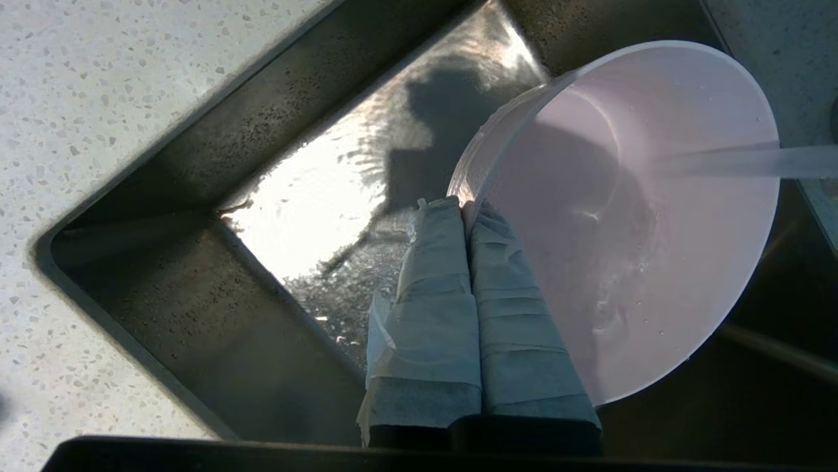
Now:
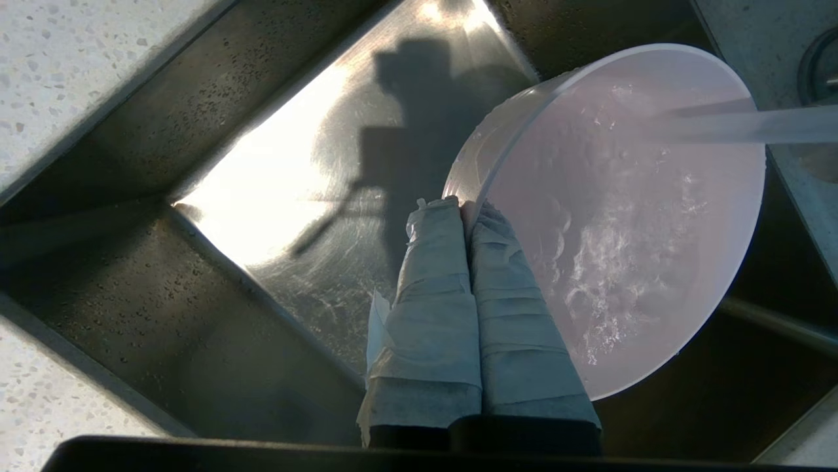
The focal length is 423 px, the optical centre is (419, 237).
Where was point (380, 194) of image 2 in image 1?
[412, 215]
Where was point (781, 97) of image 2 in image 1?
[813, 136]
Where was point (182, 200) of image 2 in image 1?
[228, 213]
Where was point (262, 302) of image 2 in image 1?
[295, 312]
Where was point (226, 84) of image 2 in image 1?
[282, 108]
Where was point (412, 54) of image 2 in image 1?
[445, 85]
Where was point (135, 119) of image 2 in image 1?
[203, 137]
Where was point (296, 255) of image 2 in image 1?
[328, 271]
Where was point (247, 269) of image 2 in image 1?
[283, 281]
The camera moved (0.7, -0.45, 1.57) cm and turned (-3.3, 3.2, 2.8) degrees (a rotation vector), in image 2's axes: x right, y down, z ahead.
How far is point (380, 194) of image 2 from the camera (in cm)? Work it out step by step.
In image 1: (412, 215)
Lens distortion: small
Corrected for the turn = (412, 215) rotated by (3.3, -3.2, -2.8) degrees = (387, 191)
Disparity in x = 387 - 380 = 7 px, too small to triangulate
Estimated depth ≈ 45.8 cm
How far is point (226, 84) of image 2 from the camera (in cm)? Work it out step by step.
In image 1: (282, 108)
Lens distortion: small
Corrected for the turn = (282, 108) rotated by (3.3, -3.2, -2.8) degrees = (245, 86)
Disparity in x = 245 - 226 = 19 px
Pixels from centre = 245 - 419 = -174 px
Depth = (focal length × move right - pixels from centre × move ahead) / disparity = (423 × 0.7 - (-174) × 1.57) / 19 = (296.1 - (-273.18)) / 19 = 569.28 / 19 = 30.0 cm
